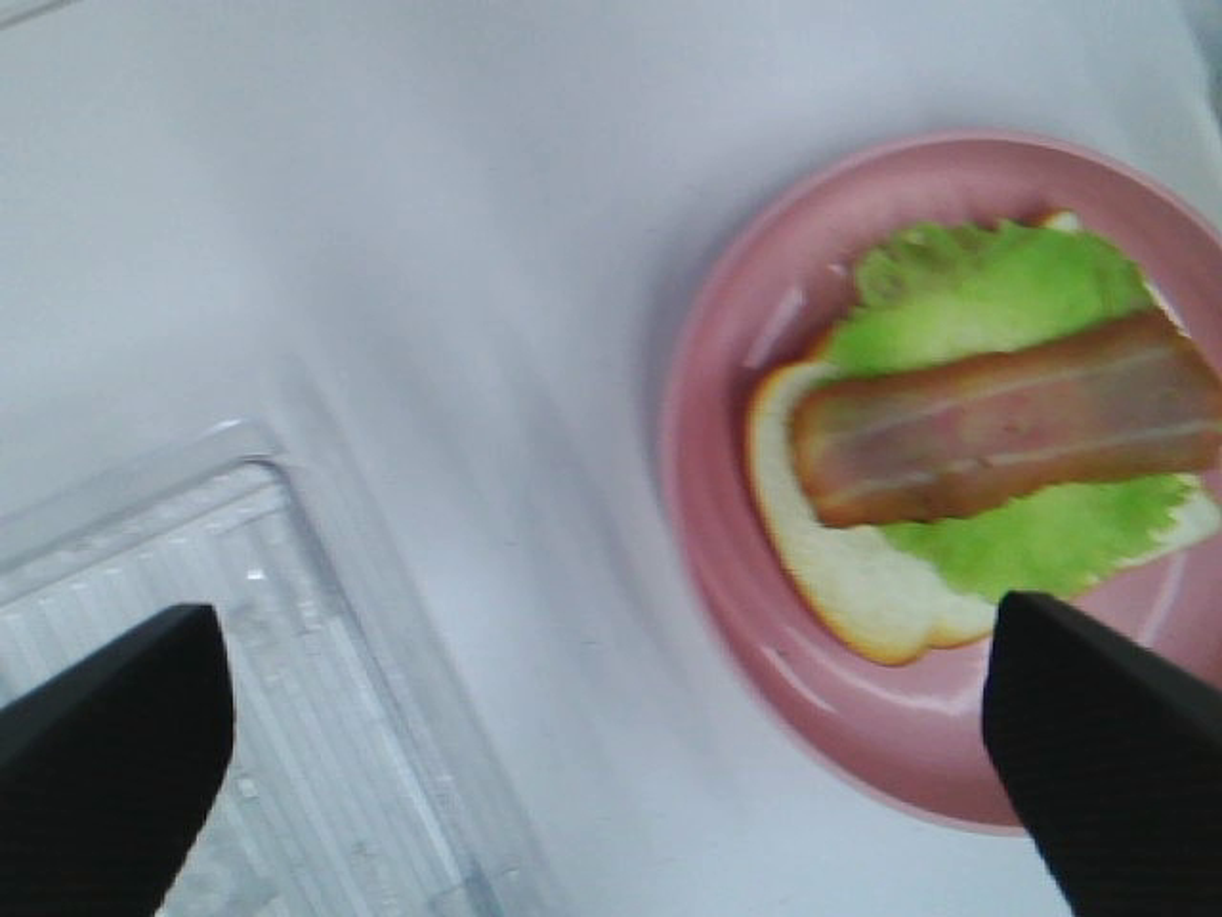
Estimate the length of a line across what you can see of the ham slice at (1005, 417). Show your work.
Real size ≈ 4.3 cm
Edge pixels: (993, 353), (1021, 494)
Size in pixels = sqrt((1021 - 993)^2 + (494 - 353)^2) = 144 px
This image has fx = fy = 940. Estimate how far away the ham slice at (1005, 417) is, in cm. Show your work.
Depth = focal length * real size / size in pixels = 940 * 4.3 / 144 = 28.1 cm
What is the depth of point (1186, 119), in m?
0.33
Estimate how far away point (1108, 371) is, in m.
0.29
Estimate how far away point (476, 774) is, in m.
0.30
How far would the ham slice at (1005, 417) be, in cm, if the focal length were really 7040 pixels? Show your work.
Depth = focal length * real size / size in pixels = 7040 * 4.3 / 144 = 210.2 cm
